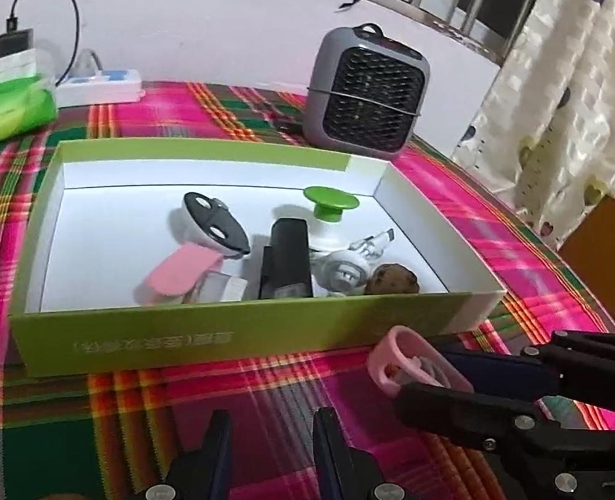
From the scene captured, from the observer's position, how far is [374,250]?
233 mm

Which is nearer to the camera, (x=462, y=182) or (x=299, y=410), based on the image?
(x=299, y=410)

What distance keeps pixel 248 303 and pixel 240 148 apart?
0.487ft

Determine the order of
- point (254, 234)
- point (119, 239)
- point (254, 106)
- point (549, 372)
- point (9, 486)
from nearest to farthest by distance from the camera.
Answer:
point (9, 486) → point (549, 372) → point (119, 239) → point (254, 234) → point (254, 106)

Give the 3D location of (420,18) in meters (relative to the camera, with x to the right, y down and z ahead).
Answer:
(0.209, -0.429, 0.589)

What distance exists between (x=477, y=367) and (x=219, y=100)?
42.9 cm

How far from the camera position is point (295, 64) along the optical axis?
57.2 centimetres

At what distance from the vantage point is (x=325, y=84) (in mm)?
346

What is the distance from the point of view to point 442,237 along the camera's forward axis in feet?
0.823

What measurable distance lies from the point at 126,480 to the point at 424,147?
0.581 metres

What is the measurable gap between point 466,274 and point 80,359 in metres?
0.216

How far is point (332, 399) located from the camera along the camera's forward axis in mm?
152

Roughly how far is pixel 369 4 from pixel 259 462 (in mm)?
658

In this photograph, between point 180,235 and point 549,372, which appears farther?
point 180,235

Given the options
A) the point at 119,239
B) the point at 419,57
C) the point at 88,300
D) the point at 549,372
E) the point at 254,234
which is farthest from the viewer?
the point at 419,57

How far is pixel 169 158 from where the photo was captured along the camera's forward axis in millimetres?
233

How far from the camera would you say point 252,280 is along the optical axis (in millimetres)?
193

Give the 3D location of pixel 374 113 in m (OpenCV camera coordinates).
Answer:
(0.067, -0.138, 0.365)

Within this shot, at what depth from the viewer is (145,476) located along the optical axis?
0.335 ft

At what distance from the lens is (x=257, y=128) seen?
39.2 cm

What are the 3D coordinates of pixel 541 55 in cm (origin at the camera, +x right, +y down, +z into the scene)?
(49.2, -43.4, 62.8)

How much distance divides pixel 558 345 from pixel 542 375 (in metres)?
0.028

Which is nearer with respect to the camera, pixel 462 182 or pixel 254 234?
pixel 254 234
